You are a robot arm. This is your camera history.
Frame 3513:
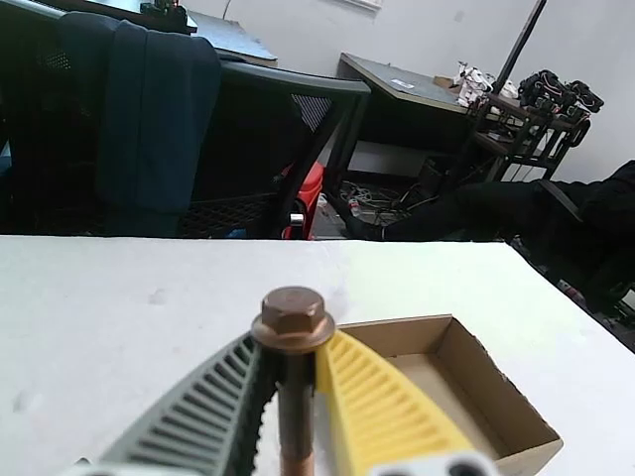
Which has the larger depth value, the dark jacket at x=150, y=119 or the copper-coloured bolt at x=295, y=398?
The dark jacket.

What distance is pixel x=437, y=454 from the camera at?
7.8 centimetres.

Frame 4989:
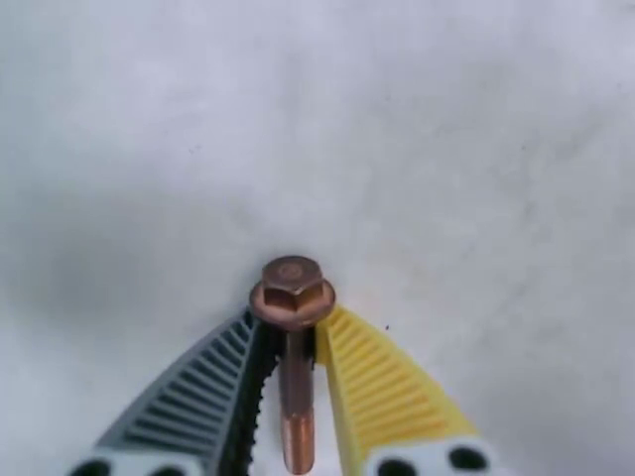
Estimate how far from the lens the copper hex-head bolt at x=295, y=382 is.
12.3 centimetres.

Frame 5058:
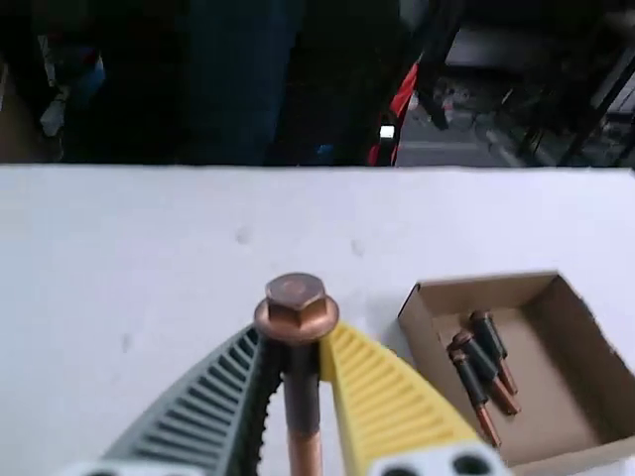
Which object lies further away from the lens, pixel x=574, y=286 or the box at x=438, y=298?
Pixel x=574, y=286.

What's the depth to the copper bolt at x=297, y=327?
11.6 centimetres.

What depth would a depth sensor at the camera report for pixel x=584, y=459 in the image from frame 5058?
31.1 centimetres.

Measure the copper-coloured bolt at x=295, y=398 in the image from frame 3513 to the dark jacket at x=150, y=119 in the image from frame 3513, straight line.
46.2 centimetres.

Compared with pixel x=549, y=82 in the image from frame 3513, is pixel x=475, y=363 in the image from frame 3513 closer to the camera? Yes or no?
Yes.

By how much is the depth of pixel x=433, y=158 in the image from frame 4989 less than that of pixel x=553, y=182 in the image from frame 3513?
148.2 centimetres.

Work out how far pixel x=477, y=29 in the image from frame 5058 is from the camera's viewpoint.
237.3 centimetres.

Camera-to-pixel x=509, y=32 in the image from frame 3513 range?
278.1 centimetres.

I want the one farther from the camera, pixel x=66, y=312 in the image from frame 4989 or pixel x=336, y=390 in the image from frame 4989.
Pixel x=66, y=312 in the image from frame 4989.

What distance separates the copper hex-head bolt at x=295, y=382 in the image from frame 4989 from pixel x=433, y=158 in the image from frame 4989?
7.1 centimetres.

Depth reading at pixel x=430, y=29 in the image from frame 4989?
10.5 centimetres.

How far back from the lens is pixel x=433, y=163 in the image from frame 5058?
218.3 centimetres.

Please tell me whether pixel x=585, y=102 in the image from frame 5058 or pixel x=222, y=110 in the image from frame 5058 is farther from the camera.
Pixel x=585, y=102 in the image from frame 5058.

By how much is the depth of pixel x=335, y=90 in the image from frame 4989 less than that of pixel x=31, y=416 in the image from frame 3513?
20.6 centimetres.

